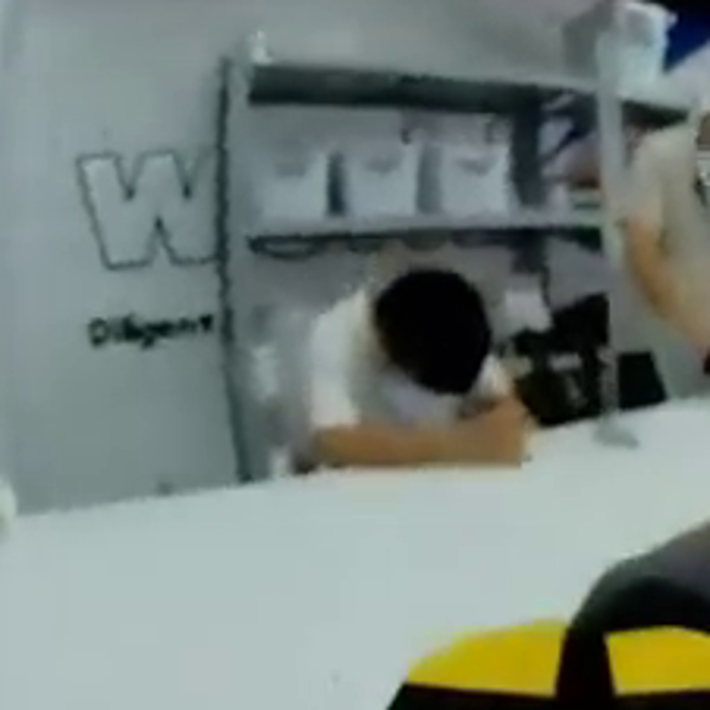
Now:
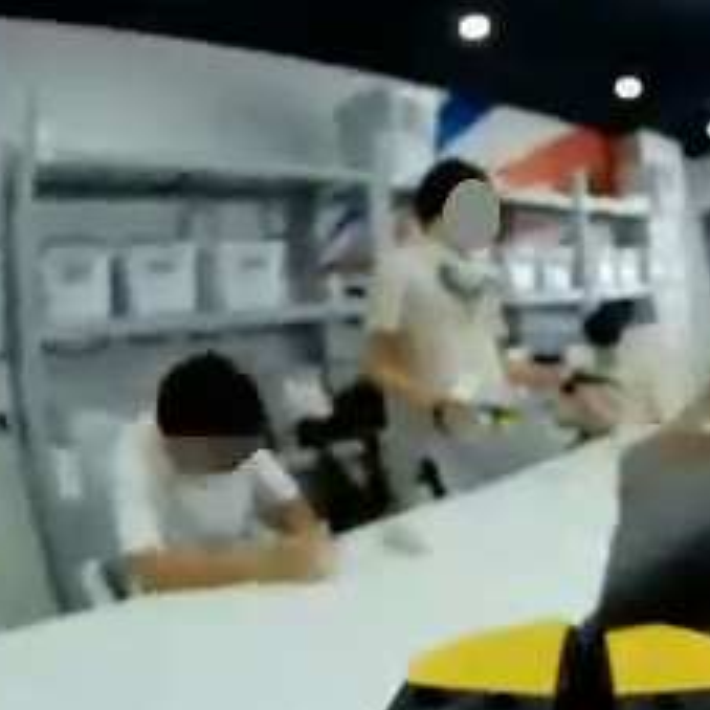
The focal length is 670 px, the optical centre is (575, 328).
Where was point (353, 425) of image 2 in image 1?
[573, 340]
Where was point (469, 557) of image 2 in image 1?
[679, 454]
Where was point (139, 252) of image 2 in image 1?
[358, 153]
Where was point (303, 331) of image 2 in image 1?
[525, 240]
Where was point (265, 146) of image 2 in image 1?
[488, 55]
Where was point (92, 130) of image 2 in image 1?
[308, 41]
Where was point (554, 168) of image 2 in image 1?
out of view
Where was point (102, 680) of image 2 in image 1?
[262, 539]
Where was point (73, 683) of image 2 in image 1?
[229, 540]
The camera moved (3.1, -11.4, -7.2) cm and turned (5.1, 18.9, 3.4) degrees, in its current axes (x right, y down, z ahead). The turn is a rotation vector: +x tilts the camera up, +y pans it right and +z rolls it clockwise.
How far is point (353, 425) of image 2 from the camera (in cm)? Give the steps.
Match in image 1: (573, 340)
Lens distortion: too large to triangulate
Depth by eye ≈ 285.2 cm
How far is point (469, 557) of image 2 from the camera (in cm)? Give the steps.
Match in image 1: (679, 454)
Lens distortion: too large to triangulate
Depth by eye ≈ 119.5 cm
